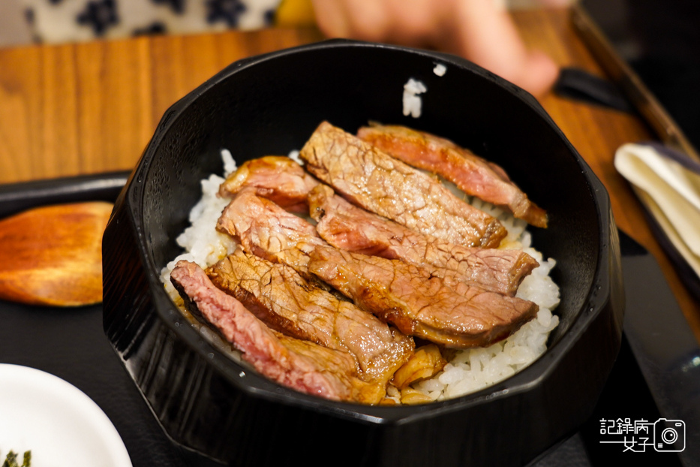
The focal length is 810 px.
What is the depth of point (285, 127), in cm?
33.0
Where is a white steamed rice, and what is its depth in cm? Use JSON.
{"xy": [464, 360], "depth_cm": 27.2}
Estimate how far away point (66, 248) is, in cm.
32.3
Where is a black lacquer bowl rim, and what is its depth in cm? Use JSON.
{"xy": [345, 408], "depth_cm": 21.7}
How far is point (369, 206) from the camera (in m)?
0.301
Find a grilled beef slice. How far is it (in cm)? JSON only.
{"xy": [421, 298], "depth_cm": 26.0}
